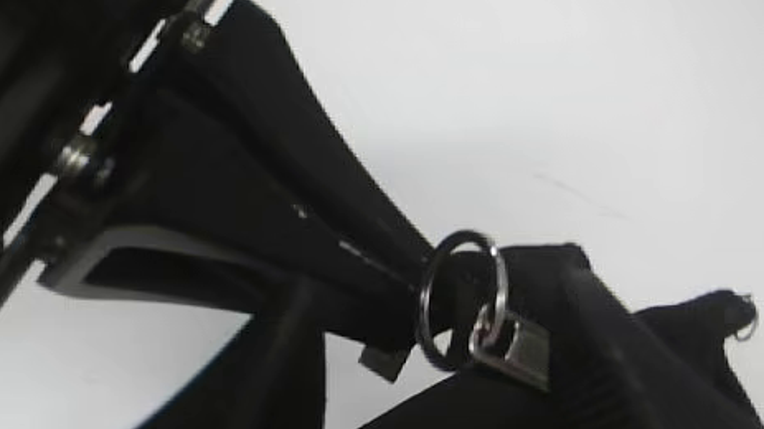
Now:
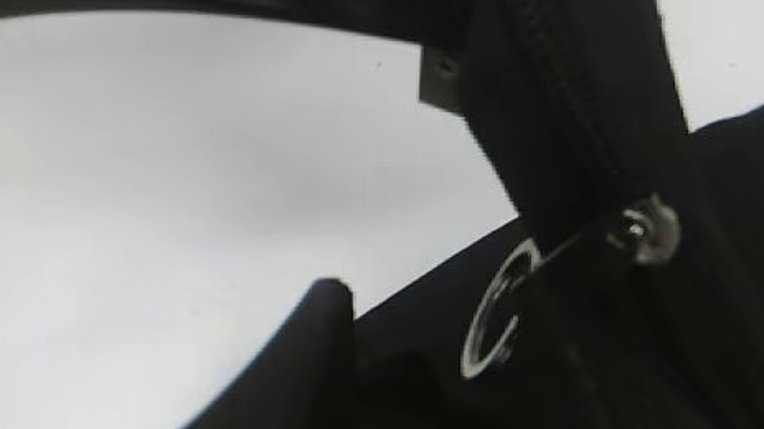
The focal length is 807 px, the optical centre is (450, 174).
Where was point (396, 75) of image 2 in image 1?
hidden
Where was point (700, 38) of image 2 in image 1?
[631, 207]
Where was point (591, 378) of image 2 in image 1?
on the gripper
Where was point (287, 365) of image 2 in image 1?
on the gripper
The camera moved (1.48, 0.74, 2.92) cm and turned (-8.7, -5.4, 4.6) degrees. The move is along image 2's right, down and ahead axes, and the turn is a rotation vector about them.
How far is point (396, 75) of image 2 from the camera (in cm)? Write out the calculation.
Match in image 1: hidden, so can't triangulate
Depth ~ 33.7 cm
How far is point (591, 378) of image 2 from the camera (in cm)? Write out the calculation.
Match in image 1: it moves with the camera, so can't triangulate
Depth ~ 8.9 cm
